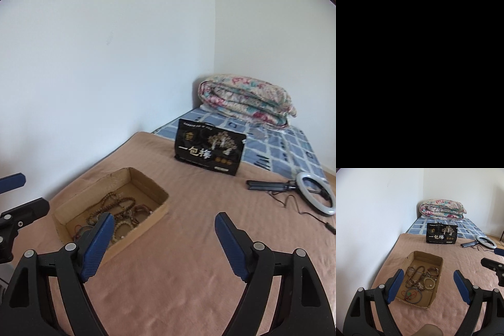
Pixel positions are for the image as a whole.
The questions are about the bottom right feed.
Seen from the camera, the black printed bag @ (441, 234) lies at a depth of 55.8 centimetres.
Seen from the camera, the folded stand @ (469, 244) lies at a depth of 56.0 centimetres.
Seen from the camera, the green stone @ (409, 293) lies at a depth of 30.0 centimetres.
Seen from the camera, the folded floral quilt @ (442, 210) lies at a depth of 105.3 centimetres.
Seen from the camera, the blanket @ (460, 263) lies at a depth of 42.8 centimetres.
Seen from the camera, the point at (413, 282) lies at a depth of 33.9 centimetres.
